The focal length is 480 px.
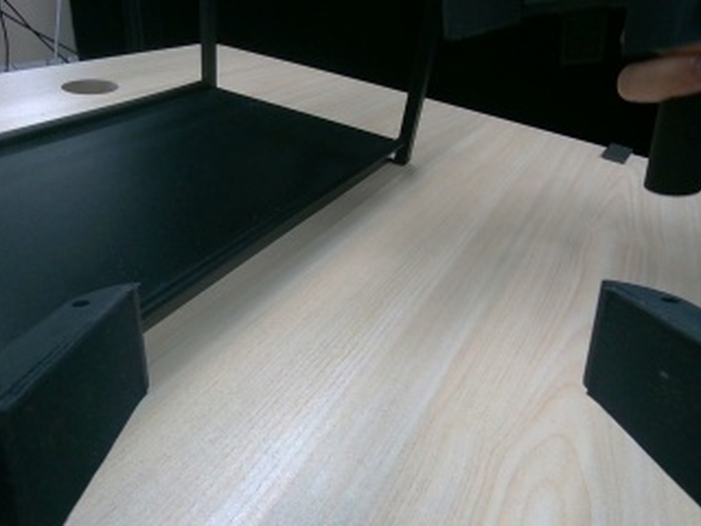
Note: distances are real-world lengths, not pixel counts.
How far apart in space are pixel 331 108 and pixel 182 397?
1.127 feet

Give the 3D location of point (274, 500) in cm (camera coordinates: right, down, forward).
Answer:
(-2.2, 6.8, 13.4)

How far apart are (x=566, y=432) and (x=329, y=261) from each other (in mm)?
124

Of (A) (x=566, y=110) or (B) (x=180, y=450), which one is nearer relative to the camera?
(B) (x=180, y=450)

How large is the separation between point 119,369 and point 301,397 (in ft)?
0.296

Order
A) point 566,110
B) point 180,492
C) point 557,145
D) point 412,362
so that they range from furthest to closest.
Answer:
point 566,110 → point 557,145 → point 412,362 → point 180,492

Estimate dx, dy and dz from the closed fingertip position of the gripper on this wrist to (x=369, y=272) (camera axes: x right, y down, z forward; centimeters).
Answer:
(0.5, -0.3, 11.8)

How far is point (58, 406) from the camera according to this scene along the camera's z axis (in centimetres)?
6.5

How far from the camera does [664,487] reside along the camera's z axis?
158 millimetres

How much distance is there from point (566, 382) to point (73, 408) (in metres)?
0.178

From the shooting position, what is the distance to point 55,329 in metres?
0.073

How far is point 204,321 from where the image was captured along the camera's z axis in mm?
188

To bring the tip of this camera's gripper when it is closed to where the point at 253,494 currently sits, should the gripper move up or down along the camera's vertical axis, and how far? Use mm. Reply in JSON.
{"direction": "down", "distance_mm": 59}

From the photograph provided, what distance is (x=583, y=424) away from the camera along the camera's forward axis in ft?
0.574

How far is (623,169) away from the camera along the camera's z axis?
0.409 metres

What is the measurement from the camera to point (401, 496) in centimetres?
14.1

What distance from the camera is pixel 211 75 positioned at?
39.6 centimetres

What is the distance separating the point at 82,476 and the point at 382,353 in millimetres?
130

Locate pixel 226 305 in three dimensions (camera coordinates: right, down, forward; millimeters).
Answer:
(-52, 18, 197)

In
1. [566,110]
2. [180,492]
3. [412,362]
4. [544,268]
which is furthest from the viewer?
[566,110]

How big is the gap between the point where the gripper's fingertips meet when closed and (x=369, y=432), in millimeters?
65

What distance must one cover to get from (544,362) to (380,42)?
0.732 meters

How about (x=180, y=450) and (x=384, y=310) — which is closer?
(x=180, y=450)

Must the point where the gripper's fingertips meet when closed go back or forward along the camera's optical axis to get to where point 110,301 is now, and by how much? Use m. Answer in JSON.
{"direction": "back", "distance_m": 0.032}

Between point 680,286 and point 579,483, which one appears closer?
point 579,483

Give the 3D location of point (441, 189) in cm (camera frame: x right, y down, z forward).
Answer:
(6.1, -4.9, 32.3)

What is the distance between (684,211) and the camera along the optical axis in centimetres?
35.4
